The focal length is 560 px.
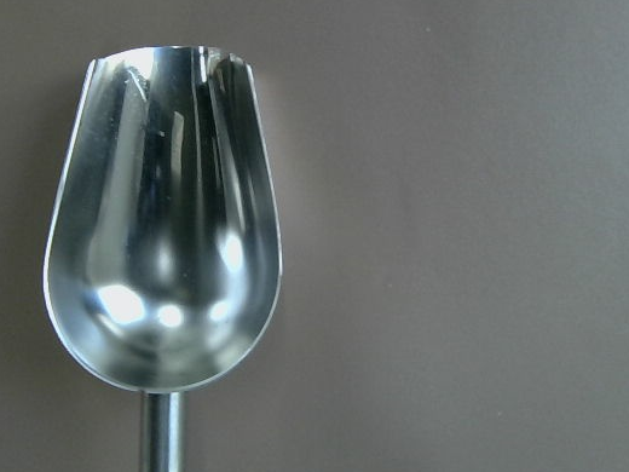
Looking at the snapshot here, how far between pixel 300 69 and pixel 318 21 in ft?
0.075

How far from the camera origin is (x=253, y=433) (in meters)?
0.279

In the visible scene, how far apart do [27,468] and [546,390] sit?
10.28 inches

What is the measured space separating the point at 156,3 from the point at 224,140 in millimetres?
74

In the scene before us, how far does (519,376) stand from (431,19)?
17.0 cm

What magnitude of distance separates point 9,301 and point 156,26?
15.3 centimetres

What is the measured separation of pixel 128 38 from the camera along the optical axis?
0.830 ft

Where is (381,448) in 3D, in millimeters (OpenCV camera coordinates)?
(32, 103, 278)

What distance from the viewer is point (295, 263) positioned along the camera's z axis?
0.266 m

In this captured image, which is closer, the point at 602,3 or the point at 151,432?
the point at 602,3

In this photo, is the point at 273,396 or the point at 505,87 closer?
the point at 505,87

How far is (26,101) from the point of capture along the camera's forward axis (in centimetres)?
25.8

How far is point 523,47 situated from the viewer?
9.84 inches

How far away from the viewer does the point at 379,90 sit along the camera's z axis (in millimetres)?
254

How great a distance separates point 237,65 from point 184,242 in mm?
82

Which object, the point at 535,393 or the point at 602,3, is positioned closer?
the point at 602,3

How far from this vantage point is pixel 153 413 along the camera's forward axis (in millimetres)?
274

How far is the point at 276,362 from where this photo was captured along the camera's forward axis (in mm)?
273

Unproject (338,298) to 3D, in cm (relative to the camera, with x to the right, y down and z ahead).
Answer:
(1.1, 3.0, 26.8)

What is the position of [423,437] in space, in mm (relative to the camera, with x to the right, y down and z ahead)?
(53, 97, 276)

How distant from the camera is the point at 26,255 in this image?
0.269m
